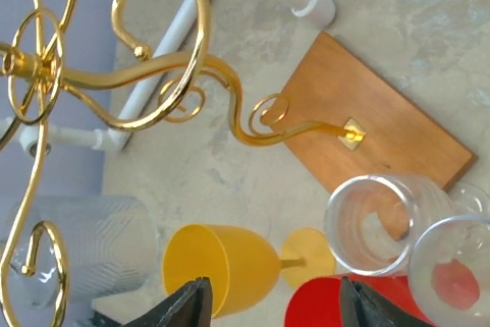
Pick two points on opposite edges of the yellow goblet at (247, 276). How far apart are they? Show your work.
Actual size ~ 6.6 cm
Endpoints: (246, 308), (249, 231)
Apparent size = sqrt((249 - 246)**2 + (308 - 231)**2) = 77 px
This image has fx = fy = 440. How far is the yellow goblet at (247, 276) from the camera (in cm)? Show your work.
Distance from the camera = focal length * actual size / apparent size = 440 * 6.6 / 77 = 37.7 cm
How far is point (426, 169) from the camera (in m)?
0.392
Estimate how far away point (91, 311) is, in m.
0.802
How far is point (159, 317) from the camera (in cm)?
10.1
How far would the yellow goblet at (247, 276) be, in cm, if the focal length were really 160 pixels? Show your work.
Distance from the camera = focal length * actual size / apparent size = 160 * 6.6 / 77 = 13.7 cm
